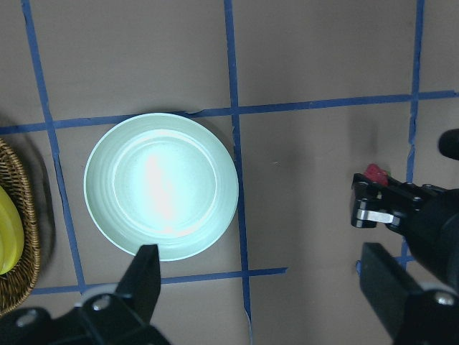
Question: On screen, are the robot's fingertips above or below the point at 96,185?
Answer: below

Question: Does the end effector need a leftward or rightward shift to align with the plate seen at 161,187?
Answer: left

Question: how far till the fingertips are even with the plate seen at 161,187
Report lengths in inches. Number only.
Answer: 11.3

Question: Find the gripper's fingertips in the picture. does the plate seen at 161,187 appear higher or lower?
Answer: higher

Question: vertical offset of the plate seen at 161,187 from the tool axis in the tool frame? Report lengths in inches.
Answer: 1.7 down

